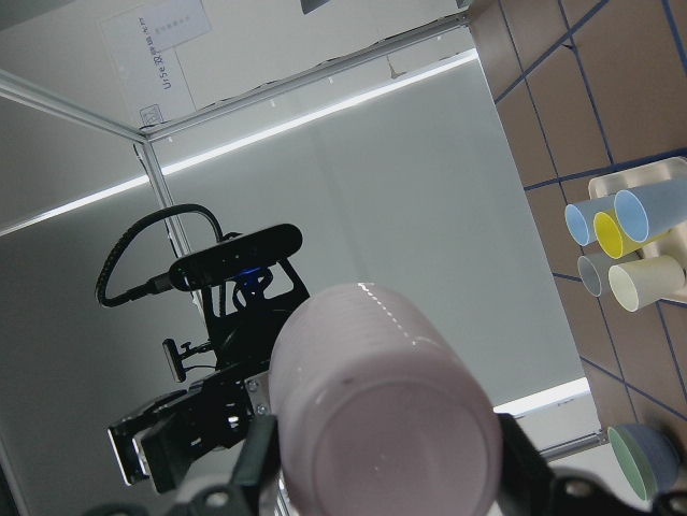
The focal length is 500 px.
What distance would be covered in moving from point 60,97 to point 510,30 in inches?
35.64

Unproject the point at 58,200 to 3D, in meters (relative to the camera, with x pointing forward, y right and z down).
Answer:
(2.427, -1.383, -0.279)

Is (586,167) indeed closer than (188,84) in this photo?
Yes

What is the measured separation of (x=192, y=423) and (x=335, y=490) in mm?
129

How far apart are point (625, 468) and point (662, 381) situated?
0.255m

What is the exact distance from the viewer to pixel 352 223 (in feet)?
7.903

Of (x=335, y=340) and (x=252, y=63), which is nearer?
(x=335, y=340)

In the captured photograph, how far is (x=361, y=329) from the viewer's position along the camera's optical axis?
0.147m

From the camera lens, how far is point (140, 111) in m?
2.445

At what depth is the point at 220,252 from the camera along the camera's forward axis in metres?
0.307

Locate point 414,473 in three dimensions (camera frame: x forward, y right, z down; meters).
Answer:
(0.130, 0.018, 0.056)

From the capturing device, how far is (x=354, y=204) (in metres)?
2.403

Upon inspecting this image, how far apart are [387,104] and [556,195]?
55.15 inches

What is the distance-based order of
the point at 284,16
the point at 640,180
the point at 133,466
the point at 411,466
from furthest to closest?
the point at 284,16 > the point at 640,180 > the point at 133,466 > the point at 411,466

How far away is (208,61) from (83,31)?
2.077ft

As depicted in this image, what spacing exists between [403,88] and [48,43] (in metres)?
1.747

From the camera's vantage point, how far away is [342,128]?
2381 mm

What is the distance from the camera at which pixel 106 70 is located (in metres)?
2.437

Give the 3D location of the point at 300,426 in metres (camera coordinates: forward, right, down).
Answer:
(0.130, -0.011, 0.044)

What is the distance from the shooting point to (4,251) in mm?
2456

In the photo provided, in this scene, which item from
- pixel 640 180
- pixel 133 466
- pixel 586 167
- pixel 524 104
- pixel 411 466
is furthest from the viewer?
pixel 524 104

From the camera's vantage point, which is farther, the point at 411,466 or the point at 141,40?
the point at 141,40

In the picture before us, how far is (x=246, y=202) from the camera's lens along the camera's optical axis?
2425 mm
